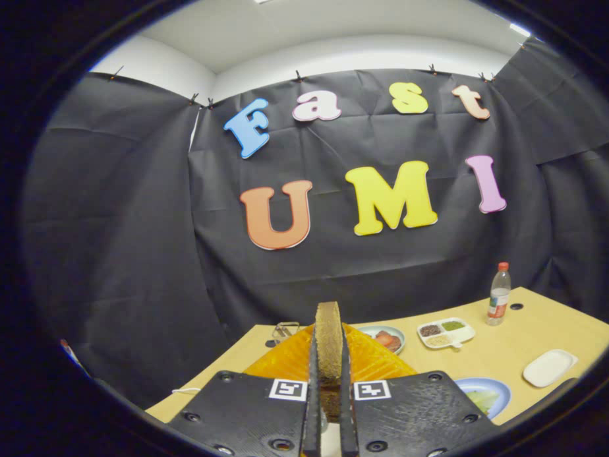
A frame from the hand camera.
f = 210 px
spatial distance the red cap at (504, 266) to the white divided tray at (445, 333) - 0.288 m
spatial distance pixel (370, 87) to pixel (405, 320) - 1.234 m
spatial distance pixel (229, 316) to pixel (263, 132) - 0.985 m
